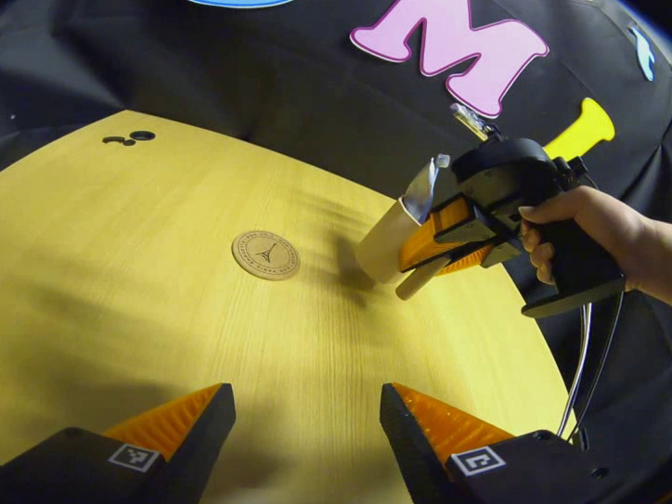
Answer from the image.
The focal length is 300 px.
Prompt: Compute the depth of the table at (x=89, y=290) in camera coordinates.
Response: ~213 millimeters

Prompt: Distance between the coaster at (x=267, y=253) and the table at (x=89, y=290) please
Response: ~227 millimeters

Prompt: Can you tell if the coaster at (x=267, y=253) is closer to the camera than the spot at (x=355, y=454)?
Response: no

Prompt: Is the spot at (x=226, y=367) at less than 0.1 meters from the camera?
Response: no

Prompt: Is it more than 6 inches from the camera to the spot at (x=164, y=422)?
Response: no

